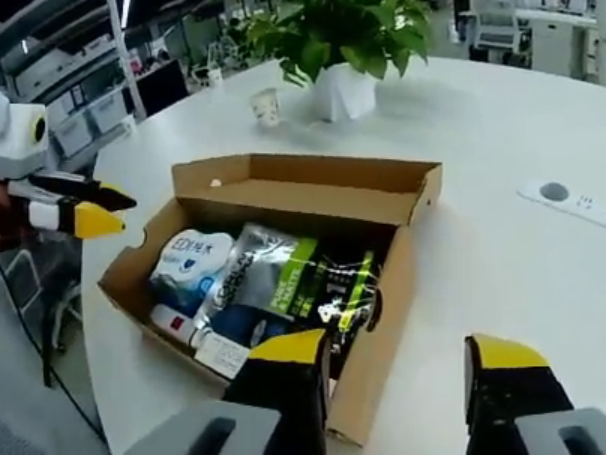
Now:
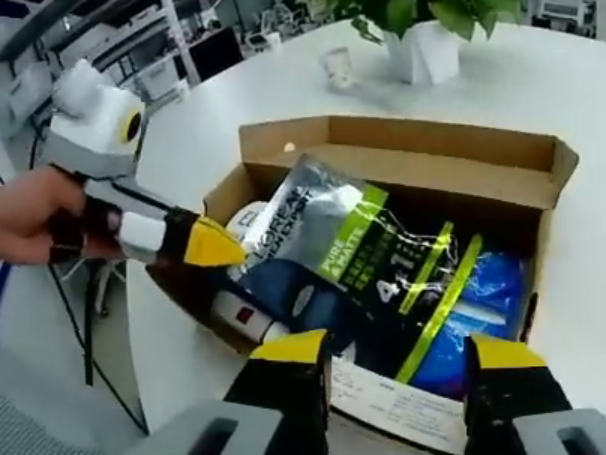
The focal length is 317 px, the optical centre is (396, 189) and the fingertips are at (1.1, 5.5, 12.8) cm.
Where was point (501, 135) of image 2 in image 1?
[388, 165]
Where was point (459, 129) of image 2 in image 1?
[355, 162]
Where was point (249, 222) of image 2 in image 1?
[180, 247]
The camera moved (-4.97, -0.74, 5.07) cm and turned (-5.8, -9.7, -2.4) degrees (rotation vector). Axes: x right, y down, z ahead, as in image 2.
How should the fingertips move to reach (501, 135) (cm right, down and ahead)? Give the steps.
In image 1: (388, 165)
Lens distortion: too large to triangulate
Depth by eye ≈ 32.8 cm
Right of the camera ≈ 11.4 cm
Down from the camera ≈ -5.8 cm
Offset = (right, down, depth) − fingertips = (11.4, -5.8, 32.8) − (1.1, 5.5, 12.8) = (10.3, -11.3, 20.0) cm
If I closed now, would that point be between the fingertips? no
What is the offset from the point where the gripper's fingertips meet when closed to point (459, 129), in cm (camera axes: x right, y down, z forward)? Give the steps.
In image 1: (355, 162)
Lens distortion: small
With the camera's turn undone = (355, 162) rotated by (5.8, 9.7, 2.4) degrees = (411, 129)
Shift in x = 411 − 459 = -48 px
Pixels from centre = 411 − 396 = 15 px
Depth = (focal length × move right − pixels from centre × move ahead) / shift = (317 × (-4.97) − 15 × 5.07) / (-48) = (-1575.49 − 76.05) / (-48) = -1651.54 / (-48) = 34.4 cm
Right of the camera = (x − centre x) × depth / focal length = (459 − 396) × 34.4 / 317 = 6.8 cm
Down from the camera = (y − centre y) × depth / focal length = (129 − 189) × 34.4 / 317 = -6.5 cm
Offset = (right, down, depth) − fingertips = (6.8, -6.5, 34.4) − (1.1, 5.5, 12.8) = (5.7, -12.0, 21.6) cm
If I closed now, would that point be between the fingertips? no
